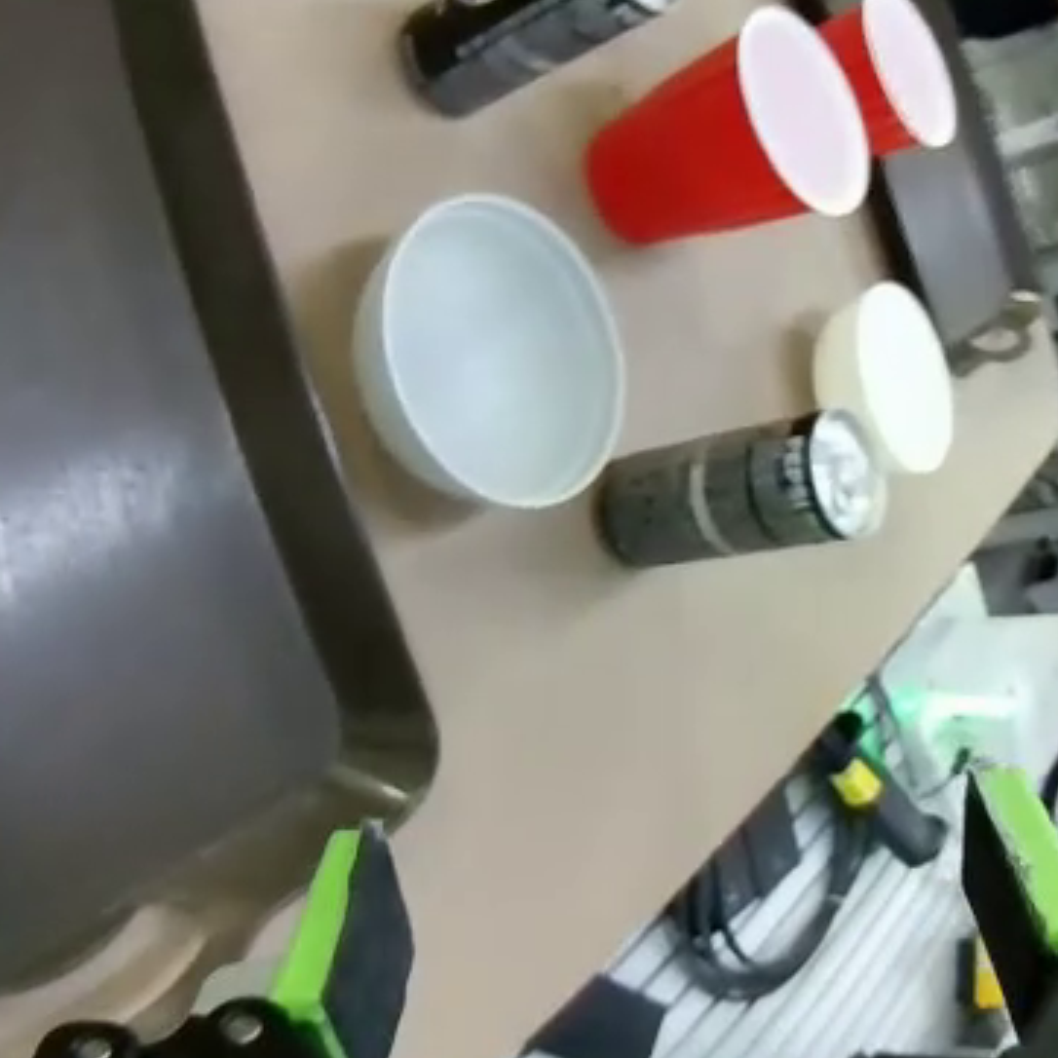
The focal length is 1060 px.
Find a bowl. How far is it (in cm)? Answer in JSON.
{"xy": [489, 349], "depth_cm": 41.8}
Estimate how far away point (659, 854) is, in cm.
46.8
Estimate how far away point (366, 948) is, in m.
0.11
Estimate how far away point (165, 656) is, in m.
0.31
